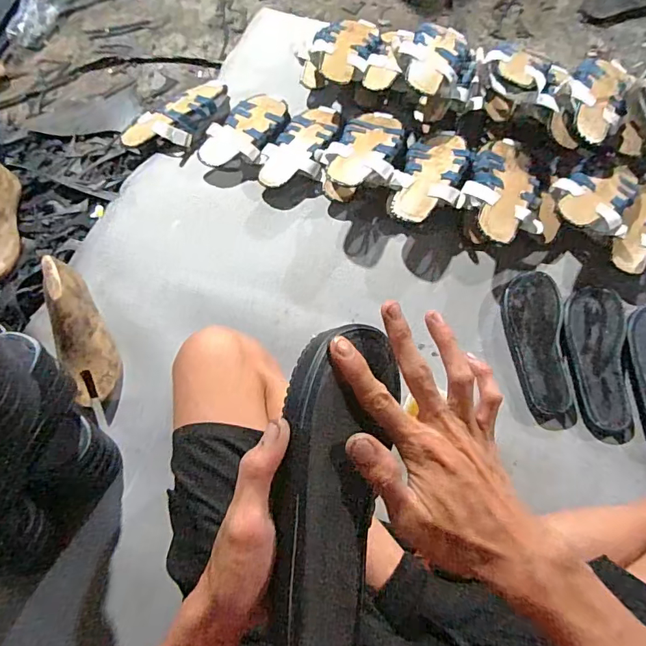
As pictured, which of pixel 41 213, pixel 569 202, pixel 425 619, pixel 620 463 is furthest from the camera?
pixel 41 213

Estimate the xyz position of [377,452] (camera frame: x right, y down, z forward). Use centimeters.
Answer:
(3.6, 8.4, 29.9)

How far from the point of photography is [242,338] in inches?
22.11

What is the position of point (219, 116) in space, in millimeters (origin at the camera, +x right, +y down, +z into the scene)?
(-203, -404, 896)

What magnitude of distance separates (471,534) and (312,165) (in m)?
0.690

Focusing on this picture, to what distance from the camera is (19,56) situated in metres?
1.030

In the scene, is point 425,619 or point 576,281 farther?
point 576,281

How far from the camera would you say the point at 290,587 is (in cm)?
27.7

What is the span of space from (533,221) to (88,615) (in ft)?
2.882

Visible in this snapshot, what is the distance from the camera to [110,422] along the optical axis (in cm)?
69.1

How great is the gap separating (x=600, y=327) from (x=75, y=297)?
807mm

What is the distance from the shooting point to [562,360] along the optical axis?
702 millimetres

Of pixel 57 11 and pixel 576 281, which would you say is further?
pixel 57 11

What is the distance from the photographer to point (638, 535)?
0.487 m

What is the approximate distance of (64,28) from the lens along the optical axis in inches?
41.46

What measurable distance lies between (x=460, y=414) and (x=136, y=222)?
0.679 m

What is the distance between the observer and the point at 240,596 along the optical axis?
0.272 m

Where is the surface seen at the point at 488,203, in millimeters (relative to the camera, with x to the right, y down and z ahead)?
(271, -195, 748)

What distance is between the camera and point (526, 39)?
0.994 metres

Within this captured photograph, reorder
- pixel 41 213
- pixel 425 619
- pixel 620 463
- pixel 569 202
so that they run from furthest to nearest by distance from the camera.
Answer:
pixel 41 213
pixel 569 202
pixel 620 463
pixel 425 619

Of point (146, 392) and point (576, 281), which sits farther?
point (576, 281)

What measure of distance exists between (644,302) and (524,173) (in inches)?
11.16

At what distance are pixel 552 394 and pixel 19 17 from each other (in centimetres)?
136.0
